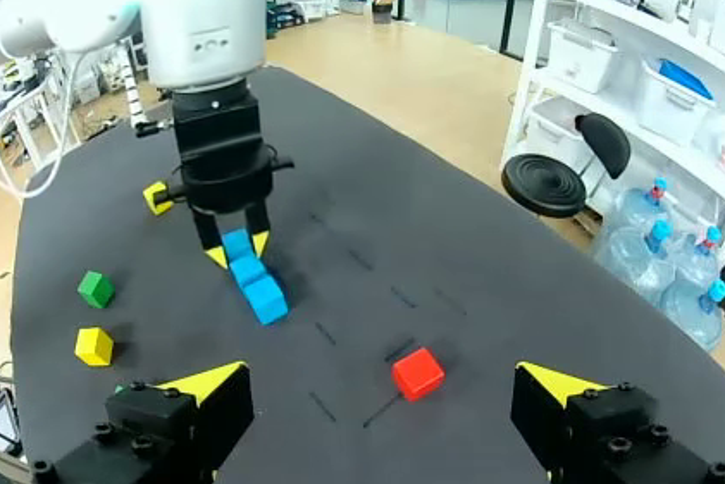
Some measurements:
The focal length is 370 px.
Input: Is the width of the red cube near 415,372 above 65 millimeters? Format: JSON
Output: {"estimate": false}
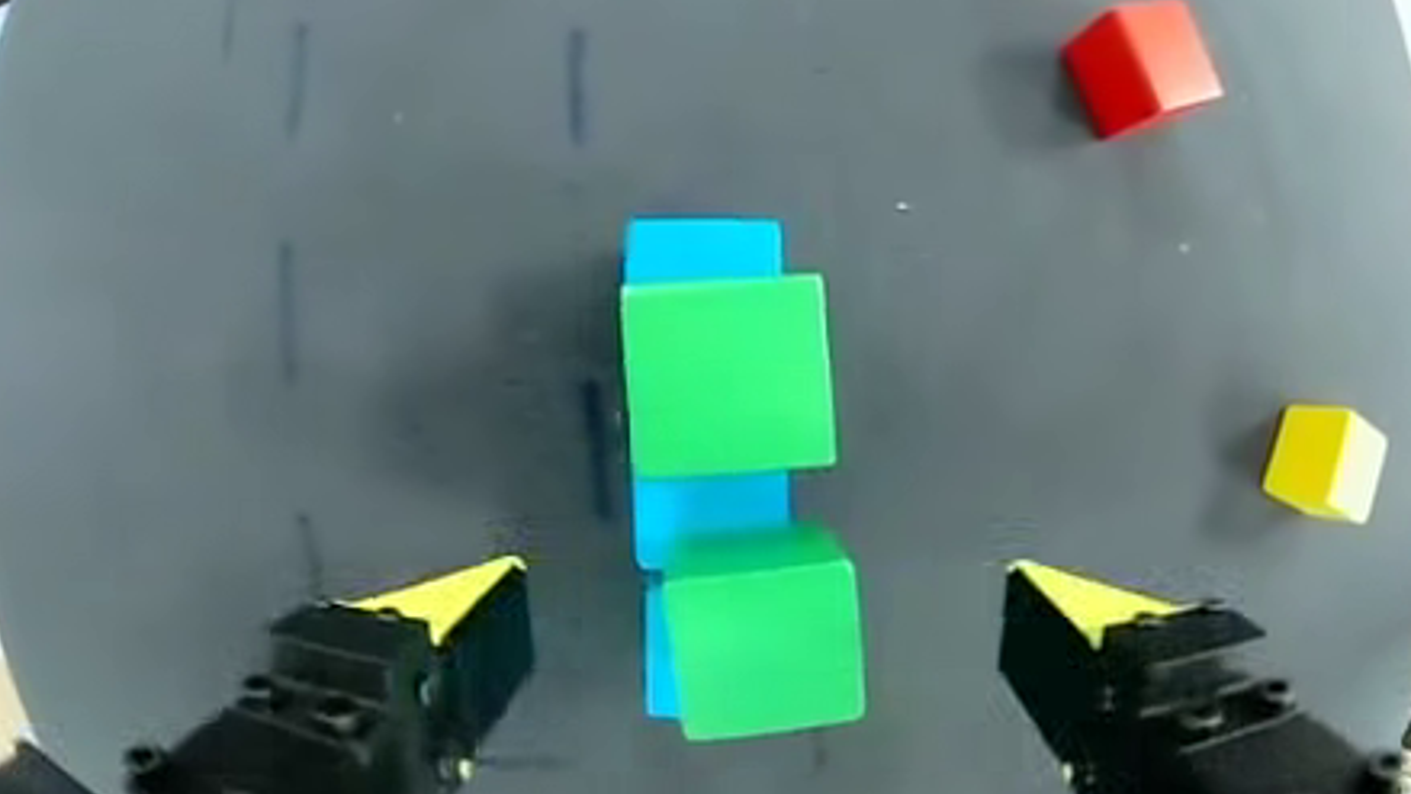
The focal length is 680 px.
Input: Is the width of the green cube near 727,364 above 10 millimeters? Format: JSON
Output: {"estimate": true}
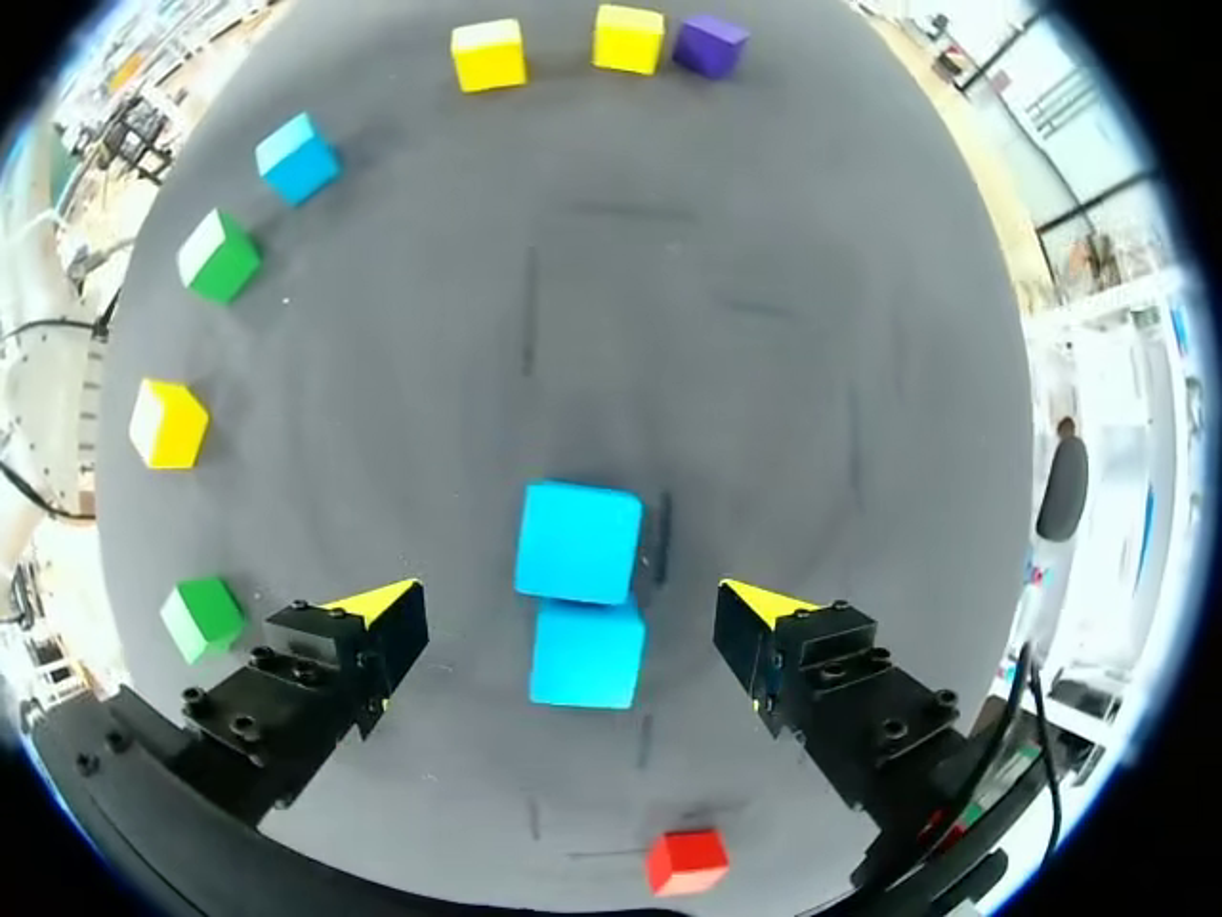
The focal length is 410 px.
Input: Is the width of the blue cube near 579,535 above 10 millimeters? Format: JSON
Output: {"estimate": true}
